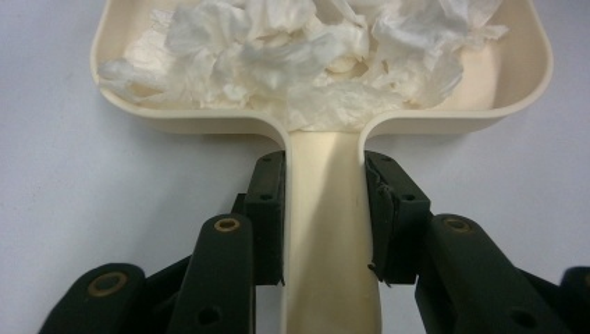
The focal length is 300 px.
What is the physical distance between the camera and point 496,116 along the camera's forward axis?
96 millimetres

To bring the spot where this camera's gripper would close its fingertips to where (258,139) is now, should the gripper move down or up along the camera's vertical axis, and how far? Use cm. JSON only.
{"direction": "up", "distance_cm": 1.9}

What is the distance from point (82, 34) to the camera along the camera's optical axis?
146 mm

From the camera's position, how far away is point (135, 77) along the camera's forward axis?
10.2 cm

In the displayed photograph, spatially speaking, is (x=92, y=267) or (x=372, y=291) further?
(x=92, y=267)

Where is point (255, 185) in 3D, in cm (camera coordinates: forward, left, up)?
(8.0, 1.1, -0.5)

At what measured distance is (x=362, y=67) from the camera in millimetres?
115

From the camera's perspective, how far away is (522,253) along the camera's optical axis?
0.411 ft

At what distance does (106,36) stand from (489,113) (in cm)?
13.3

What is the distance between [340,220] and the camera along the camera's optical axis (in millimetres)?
93

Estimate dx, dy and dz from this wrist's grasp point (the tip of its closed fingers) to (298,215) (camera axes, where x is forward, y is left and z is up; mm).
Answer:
(-19, 9, -7)

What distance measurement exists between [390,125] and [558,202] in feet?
0.308

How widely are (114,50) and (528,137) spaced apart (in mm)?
179

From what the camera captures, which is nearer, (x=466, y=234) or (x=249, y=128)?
(x=466, y=234)

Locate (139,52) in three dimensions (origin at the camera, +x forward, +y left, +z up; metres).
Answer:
(0.113, 0.059, 0.043)

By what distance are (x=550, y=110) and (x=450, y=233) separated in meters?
0.122

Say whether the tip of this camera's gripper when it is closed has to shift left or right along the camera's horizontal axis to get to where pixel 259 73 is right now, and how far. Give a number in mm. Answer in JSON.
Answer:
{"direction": "left", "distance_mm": 22}

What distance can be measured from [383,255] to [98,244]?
0.113m

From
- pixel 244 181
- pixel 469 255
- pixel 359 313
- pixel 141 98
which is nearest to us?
pixel 469 255

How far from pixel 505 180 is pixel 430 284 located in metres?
0.092

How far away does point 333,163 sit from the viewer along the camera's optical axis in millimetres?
100

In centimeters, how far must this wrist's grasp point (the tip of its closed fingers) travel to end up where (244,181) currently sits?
3.5

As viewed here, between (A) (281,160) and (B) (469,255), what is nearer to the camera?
(B) (469,255)

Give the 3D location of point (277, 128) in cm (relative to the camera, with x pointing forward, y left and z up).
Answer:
(9.3, 0.5, 1.2)

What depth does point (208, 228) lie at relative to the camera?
0.222 ft

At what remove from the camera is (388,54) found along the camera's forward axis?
11.3 cm

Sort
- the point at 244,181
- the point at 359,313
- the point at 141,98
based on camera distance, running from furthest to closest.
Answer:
the point at 244,181 → the point at 141,98 → the point at 359,313
